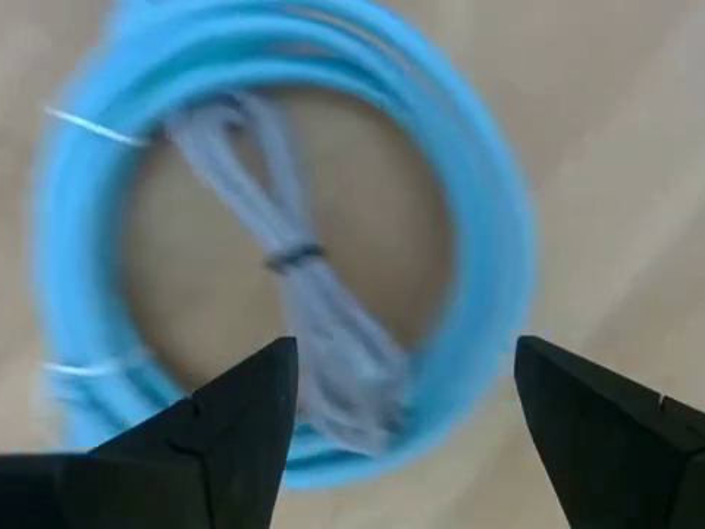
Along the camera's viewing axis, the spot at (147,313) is 14 centimeters out.
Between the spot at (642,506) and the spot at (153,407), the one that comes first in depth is the spot at (642,506).
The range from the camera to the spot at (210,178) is 13 centimeters.
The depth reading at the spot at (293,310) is 14 centimeters.
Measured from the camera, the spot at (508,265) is 14 centimeters away.
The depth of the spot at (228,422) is 7 centimeters.
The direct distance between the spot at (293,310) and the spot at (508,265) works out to 6 centimeters.
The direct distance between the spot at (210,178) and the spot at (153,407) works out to 7 centimeters.
